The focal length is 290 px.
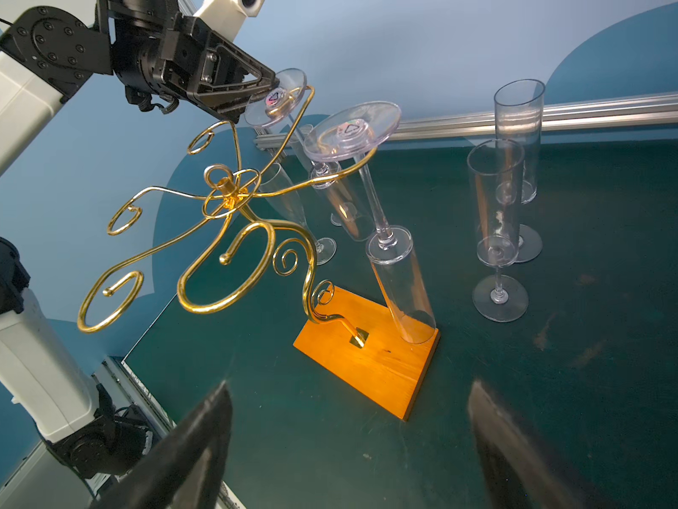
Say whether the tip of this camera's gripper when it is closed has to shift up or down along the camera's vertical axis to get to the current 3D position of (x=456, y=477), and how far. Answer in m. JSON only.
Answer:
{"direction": "down", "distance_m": 0.186}

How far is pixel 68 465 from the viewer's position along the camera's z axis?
1.434ft

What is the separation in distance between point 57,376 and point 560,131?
857 mm

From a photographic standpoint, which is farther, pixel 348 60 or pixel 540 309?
pixel 348 60

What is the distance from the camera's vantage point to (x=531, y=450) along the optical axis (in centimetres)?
6.8

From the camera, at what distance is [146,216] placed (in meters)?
0.750

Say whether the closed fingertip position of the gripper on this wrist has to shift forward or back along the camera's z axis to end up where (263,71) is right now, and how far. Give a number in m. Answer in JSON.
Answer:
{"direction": "forward", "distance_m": 0.183}

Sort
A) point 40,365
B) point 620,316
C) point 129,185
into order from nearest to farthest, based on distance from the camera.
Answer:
point 620,316 → point 40,365 → point 129,185

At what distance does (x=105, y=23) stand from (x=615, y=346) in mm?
633

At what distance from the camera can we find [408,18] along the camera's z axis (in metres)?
0.496

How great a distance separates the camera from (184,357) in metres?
0.625

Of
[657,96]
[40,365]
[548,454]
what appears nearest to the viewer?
[548,454]

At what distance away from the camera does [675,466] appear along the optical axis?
0.882 feet

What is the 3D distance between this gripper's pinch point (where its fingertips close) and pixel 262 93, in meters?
0.284

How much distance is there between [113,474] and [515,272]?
692 millimetres

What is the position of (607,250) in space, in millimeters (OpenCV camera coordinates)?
(370, -6, 386)

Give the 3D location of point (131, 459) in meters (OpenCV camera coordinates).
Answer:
(-0.334, 0.306, 0.492)

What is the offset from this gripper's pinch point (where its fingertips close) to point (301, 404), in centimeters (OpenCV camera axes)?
(-5.7, 16.9, 35.8)

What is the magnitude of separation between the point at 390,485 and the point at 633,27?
0.657 meters

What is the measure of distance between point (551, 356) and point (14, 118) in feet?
2.012

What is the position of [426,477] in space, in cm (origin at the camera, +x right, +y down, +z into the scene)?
(10.0, 23.6, 34.2)

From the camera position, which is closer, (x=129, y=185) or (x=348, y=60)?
(x=348, y=60)

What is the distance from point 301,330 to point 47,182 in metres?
0.606

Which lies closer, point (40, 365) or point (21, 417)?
point (40, 365)

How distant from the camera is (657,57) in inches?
15.09

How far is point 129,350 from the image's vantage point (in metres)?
0.780

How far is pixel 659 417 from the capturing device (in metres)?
0.287
